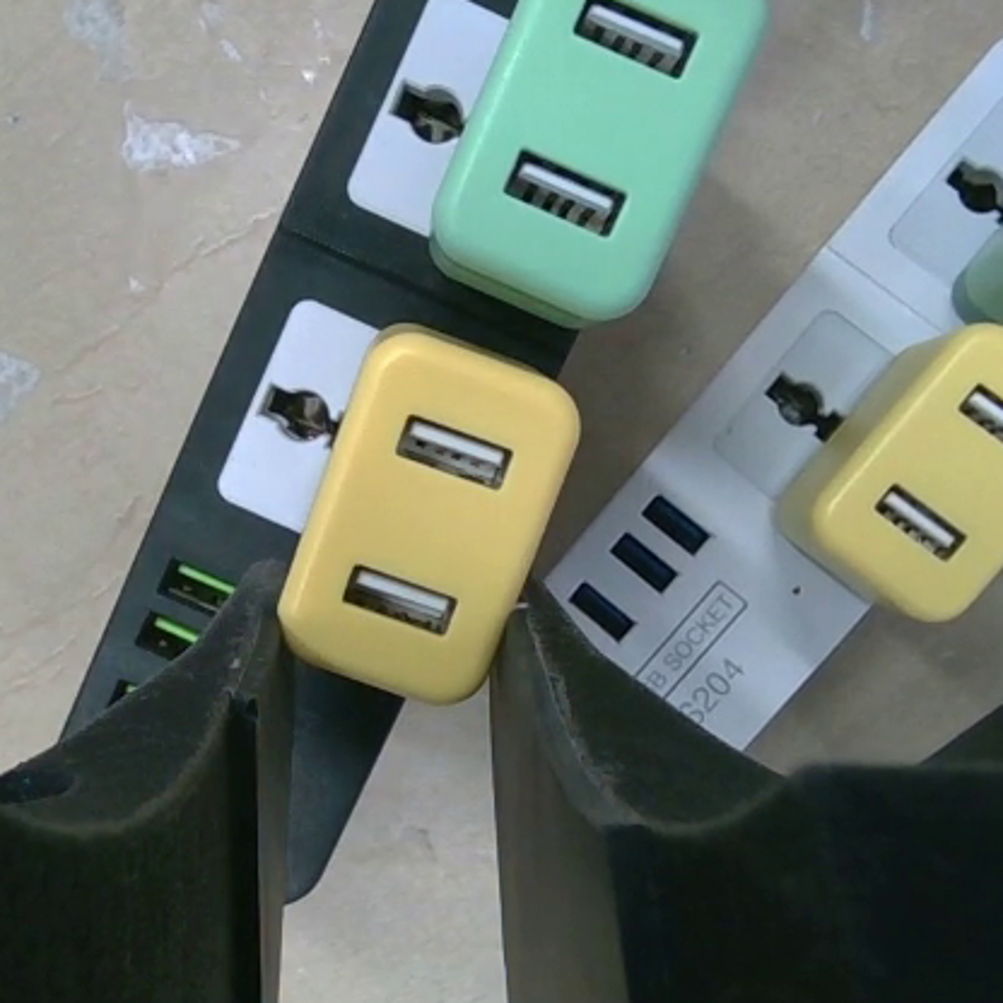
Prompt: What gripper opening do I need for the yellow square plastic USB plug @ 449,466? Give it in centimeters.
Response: 2.5

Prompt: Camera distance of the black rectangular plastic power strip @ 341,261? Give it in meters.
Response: 0.157

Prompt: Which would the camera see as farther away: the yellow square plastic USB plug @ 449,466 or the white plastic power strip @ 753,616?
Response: white plastic power strip

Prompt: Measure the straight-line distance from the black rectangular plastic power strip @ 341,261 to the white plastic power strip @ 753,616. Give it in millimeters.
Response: 101

